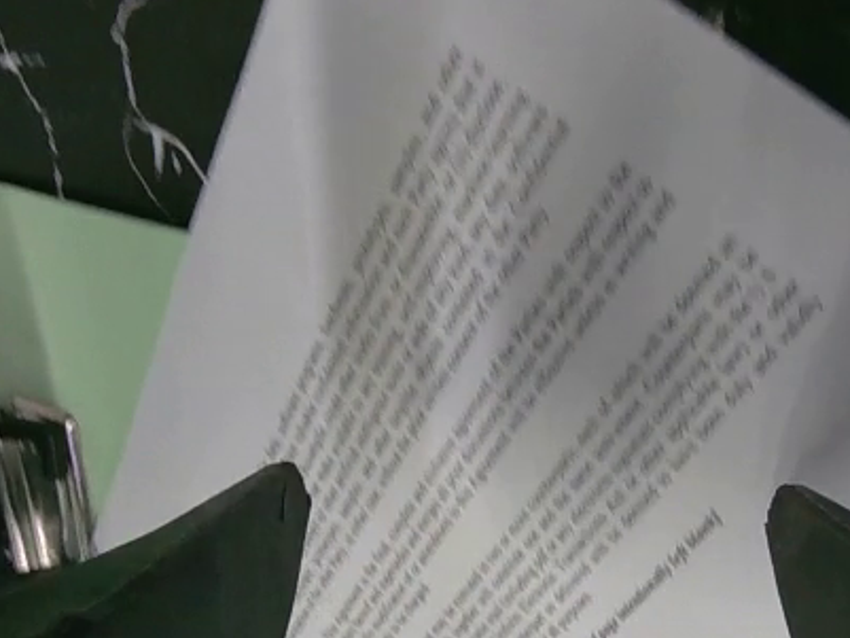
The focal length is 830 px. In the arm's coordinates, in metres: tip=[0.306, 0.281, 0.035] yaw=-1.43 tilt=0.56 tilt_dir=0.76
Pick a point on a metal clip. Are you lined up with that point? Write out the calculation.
Metal clip: at (28, 435)
Where the gripper would land: (567, 450)
Offset right in the picture ≈ -0.148 m
Offset up in the picture ≈ -0.017 m
Picture right, in the arm's axes = (cos(yaw), sin(yaw)) = (cos(-1.43), sin(-1.43)) = (0.140, -0.990)
Picture up, in the arm's axes = (-sin(yaw), cos(yaw)) = (0.990, 0.140)
Move = offset right × picture right + offset up × picture up = -0.148 × (0.140, -0.990) + (-0.017) × (0.990, 0.140) = (-0.038, 0.144) m
Target = tip + move = (0.306, 0.281) + (-0.038, 0.144) = (0.268, 0.425) m
Length of the move = √((-0.038)² + 0.144²) = 0.149 m
Lined up (within 0.02 m)? 0.149 ≥ 0.02, so no
